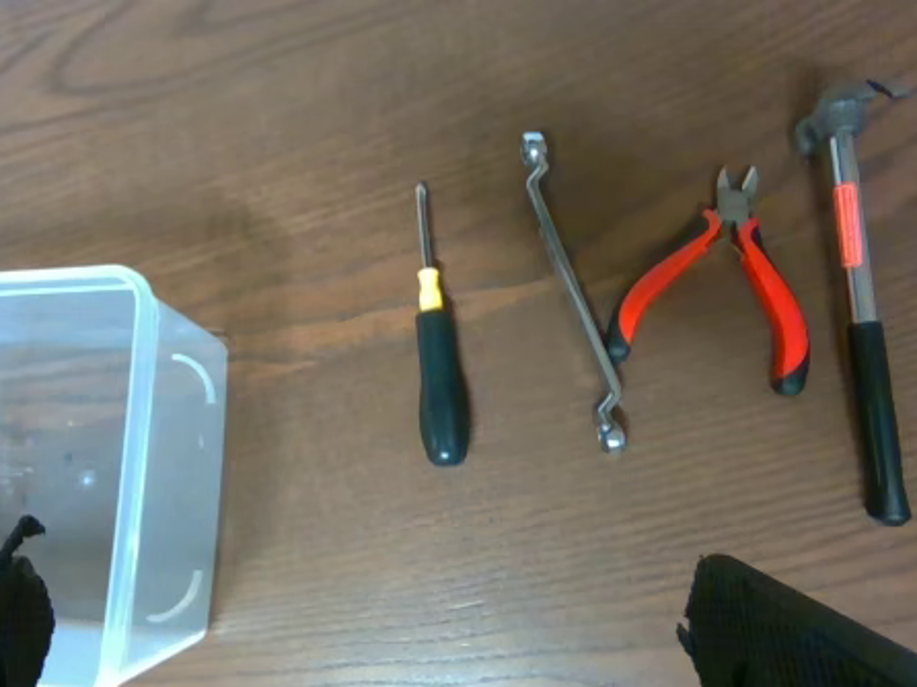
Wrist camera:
Which way should the gripper drift, right or left, to steer clear of the wrench at [611, 439]?
=> Left
Which side of the image is free of the wrench at [611, 439], right or left?
=> Left
In the camera image, the red-handled pliers at [730, 212] is present on which side of the screwdriver at [443, 393]: right or left?
=> Right
If the image were cropped to keep only x < width / 2, would the red-handled pliers at [730, 212] be cut out?
=> Yes
If the photo is flipped horizontally, on which side of the screwdriver at [443, 393] would the hammer at [831, 126] appear: left or right?
=> Left
